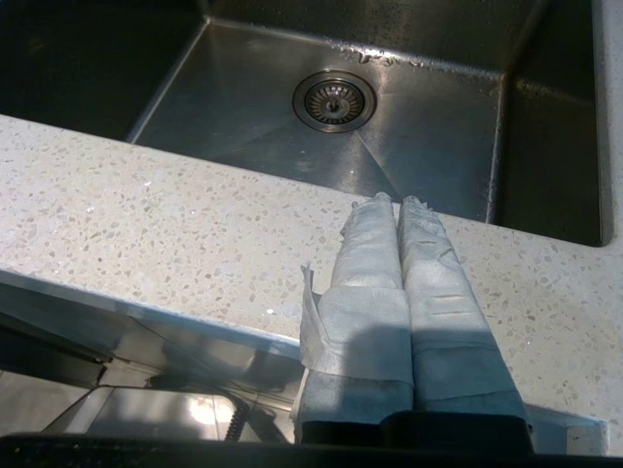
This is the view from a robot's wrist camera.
Operator: Range to pixel (456, 136)? Roughly is fine. Reply in plain English.
Robot: I'd say 549 millimetres.
Operator: Checking: how far is pixel (171, 91) from pixel (536, 182)? Roughly is fine. Reply in plain English.
Robot: Somewhere around 494 millimetres.
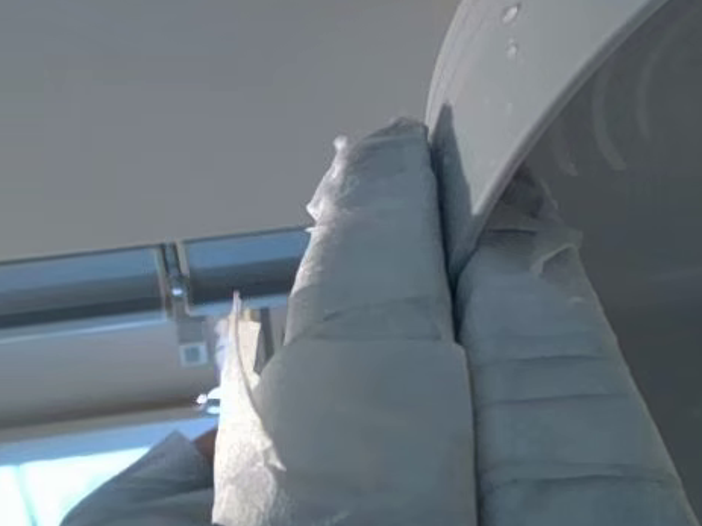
Operator: Range to pixel (68, 146)? Roughly is fine. Reply in plain English.
Robot: I'd say 605 millimetres.
Operator: Checking: how far is pixel (344, 81) from pixel (68, 146)? Roughly is fine. Reply in plain English.
Robot: Somewhere around 176 millimetres.
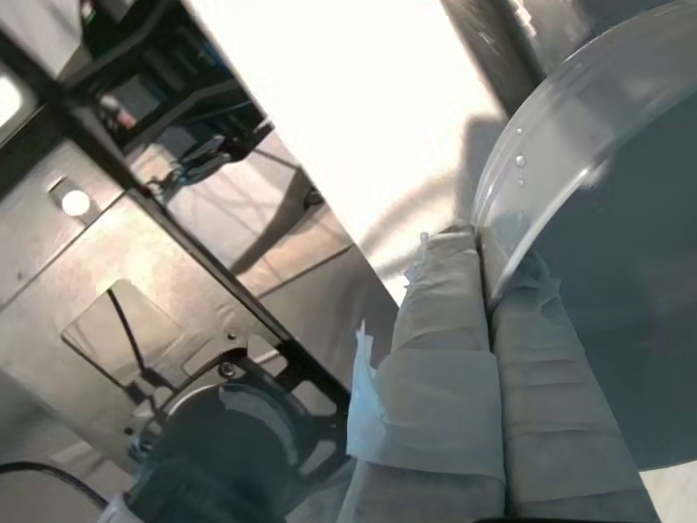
Operator: Range to pixel (40, 316)? Roughly is fine. Reply in plain English.
Robot: I'd say 400 millimetres.
Operator: Checking: how far is pixel (288, 12) from pixel (408, 205)? Roughly is fine. Reply in plain English.
Robot: Somewhere around 104 millimetres.
